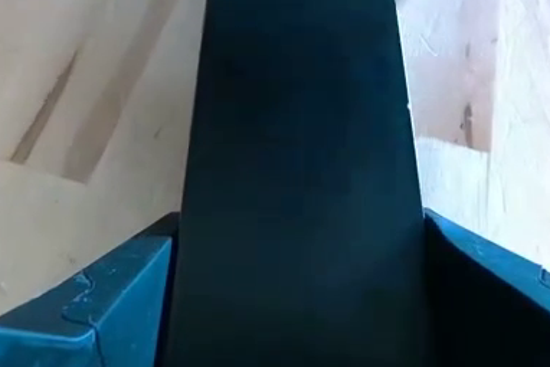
How far must the end effector travel sideways and vertically to aim directly at the black rectangular strip? Report lengths in inches. Use signs: + is left and up.

(0.1, -0.6)

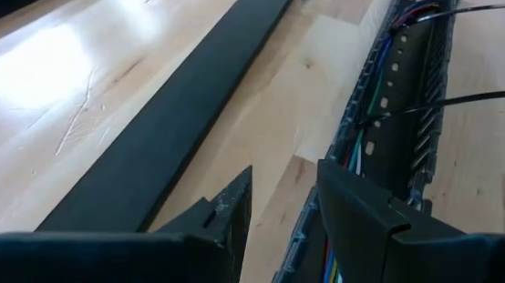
How far must the end effector travel sideways and vertically to aim directly at the black strip at x=112, y=204? Report lengths in inches. Count left and up as positive.

(3.8, -2.0)

